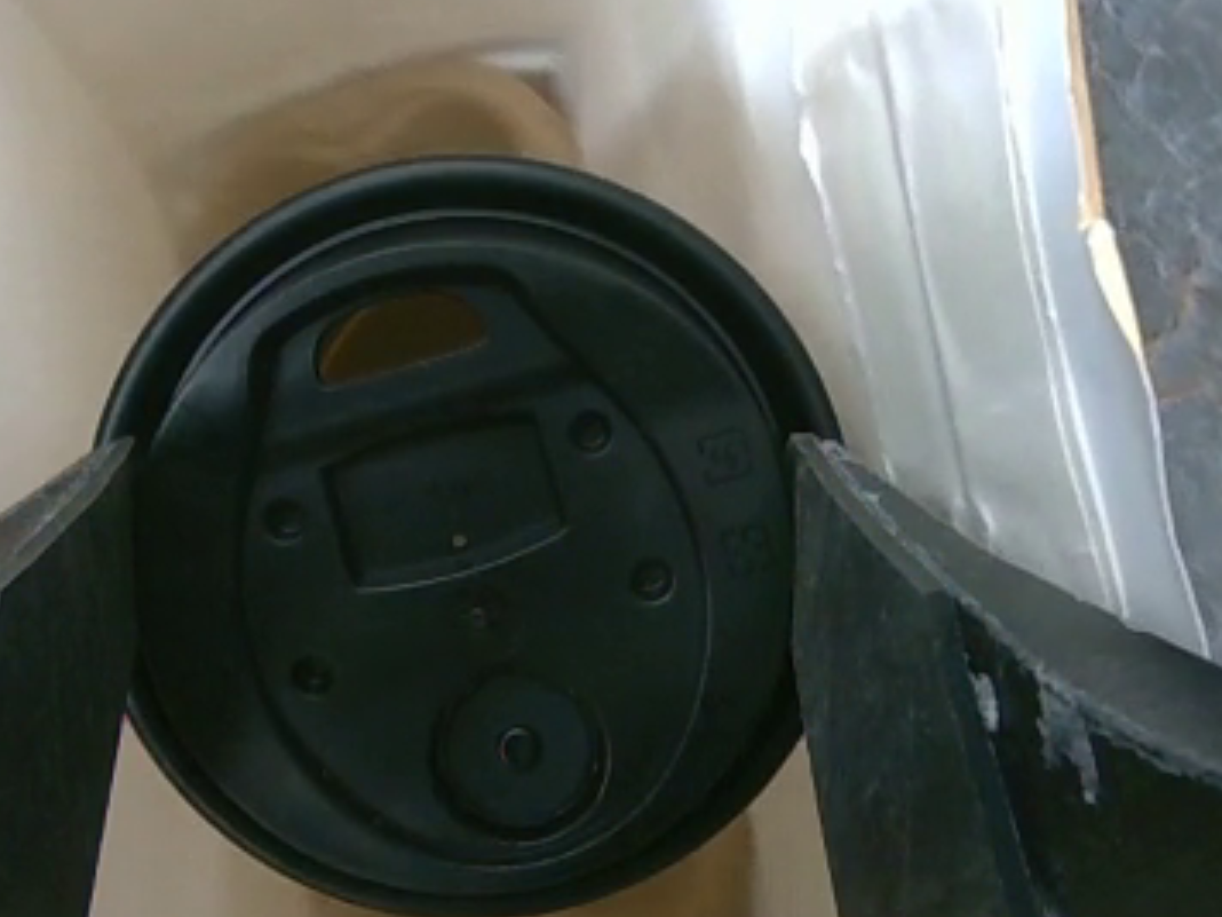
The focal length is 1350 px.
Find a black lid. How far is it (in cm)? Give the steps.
Position in the image: (461, 420)
Edges: (411, 912), (499, 158)
Size in the image = sqrt((499 - 411)**2 + (912 - 158)**2) = 759 px
Real size ~ 8.1 cm
Distance from the camera = focal length * real size / size in the image = 1350 * 8.1 / 759 = 14.4 cm
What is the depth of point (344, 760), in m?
0.142
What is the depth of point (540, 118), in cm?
27.6
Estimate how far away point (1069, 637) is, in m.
0.090
